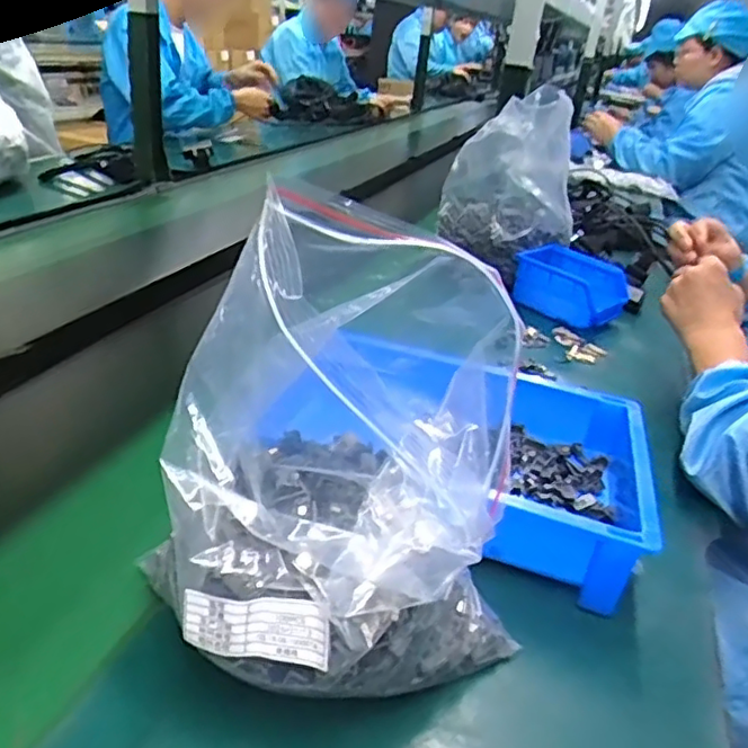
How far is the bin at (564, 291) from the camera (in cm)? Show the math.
Edge pixels: (516, 259), (628, 300)
Real size ~ 16.9 cm
Size in the image = sqrt((628 - 516)**2 + (300 - 259)**2) = 119 px
Focal length ~ 690 px
Distance from the camera = focal length * real size / size in the image = 690 * 16.9 / 119 = 98.0 cm
